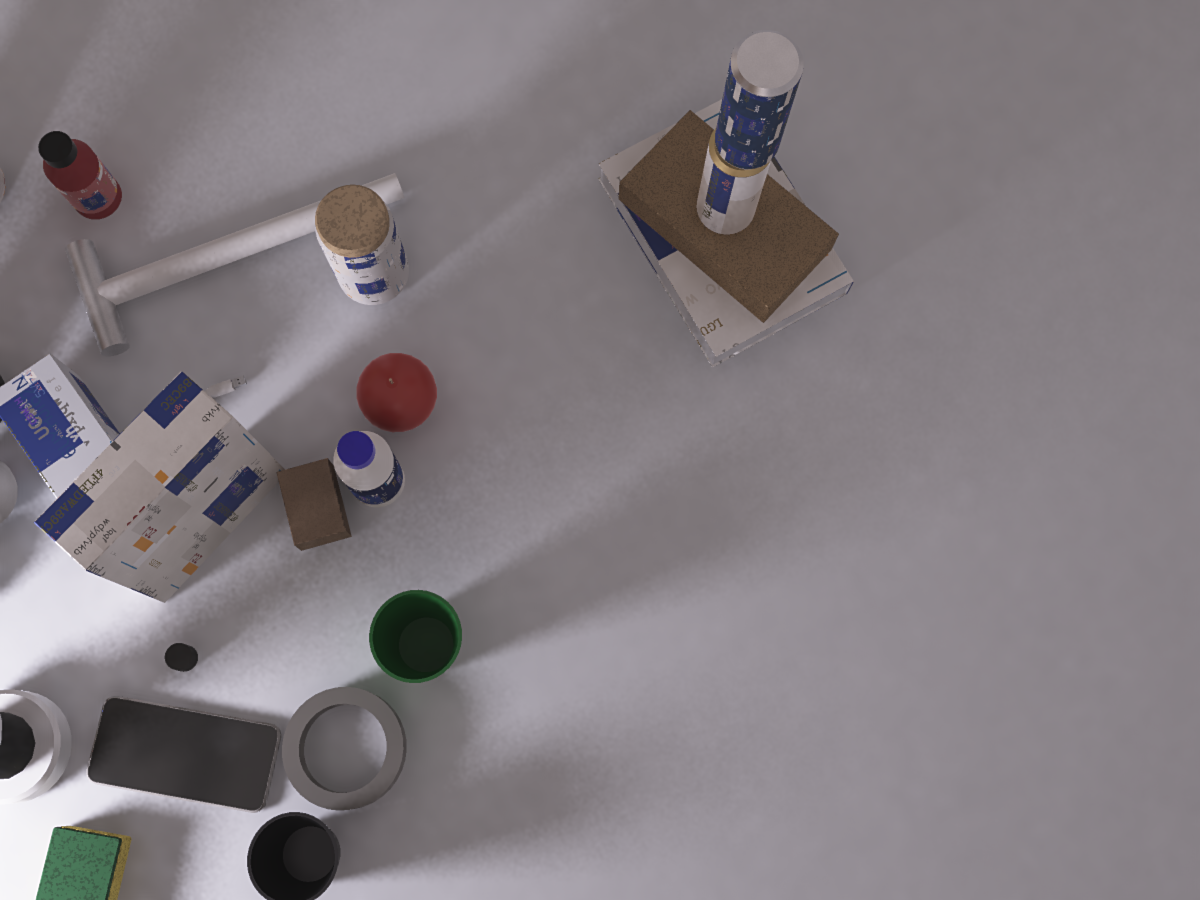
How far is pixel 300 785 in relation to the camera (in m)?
1.211

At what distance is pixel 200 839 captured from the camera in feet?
4.014

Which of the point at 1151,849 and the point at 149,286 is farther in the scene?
the point at 149,286

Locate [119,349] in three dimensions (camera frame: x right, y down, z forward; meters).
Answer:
(-0.448, -0.094, 1.311)

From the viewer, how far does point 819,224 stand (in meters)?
1.275

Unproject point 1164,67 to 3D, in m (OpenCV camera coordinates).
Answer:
(0.562, -0.381, 1.400)

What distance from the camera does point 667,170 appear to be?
1.285 meters

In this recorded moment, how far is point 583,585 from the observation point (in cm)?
127.7

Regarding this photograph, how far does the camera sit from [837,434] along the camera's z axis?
1312 mm

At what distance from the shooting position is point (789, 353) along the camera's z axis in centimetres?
132.9

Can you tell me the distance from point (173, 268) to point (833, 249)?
61.7 cm

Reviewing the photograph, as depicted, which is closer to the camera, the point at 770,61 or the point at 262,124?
the point at 770,61

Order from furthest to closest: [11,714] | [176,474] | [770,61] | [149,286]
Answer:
[149,286] > [11,714] > [176,474] > [770,61]

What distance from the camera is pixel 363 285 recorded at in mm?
1275

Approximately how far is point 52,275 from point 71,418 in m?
0.186

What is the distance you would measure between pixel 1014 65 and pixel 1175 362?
334 millimetres

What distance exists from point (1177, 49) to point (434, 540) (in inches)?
34.70
